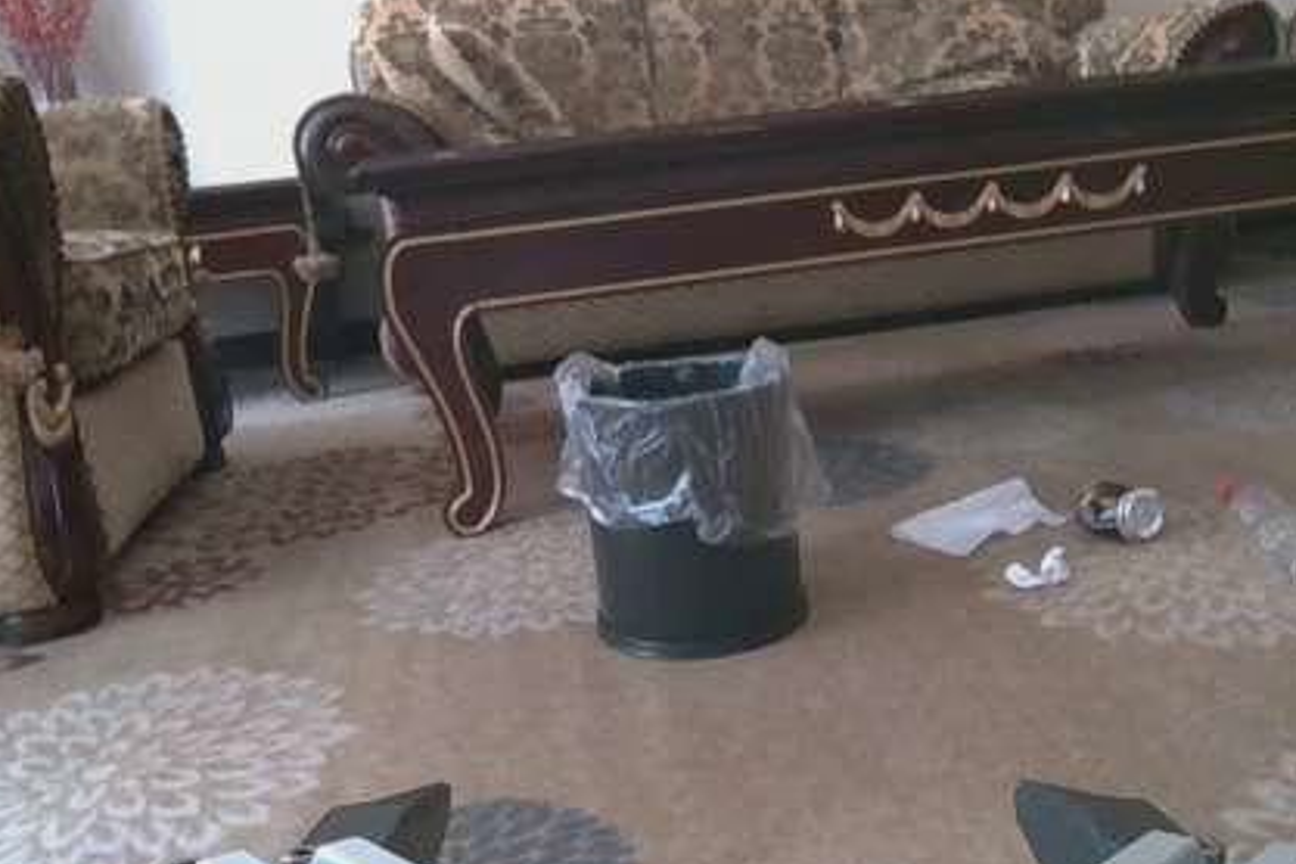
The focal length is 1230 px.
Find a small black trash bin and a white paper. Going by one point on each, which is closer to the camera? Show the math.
Small black trash bin: at (691, 470), depth: about 116.7 cm
White paper: at (968, 523), depth: about 149.2 cm
Compare the depths: 116.7 < 149.2
Closer to the camera: small black trash bin
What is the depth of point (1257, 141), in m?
1.732
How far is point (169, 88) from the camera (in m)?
3.367
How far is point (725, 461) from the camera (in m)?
1.170
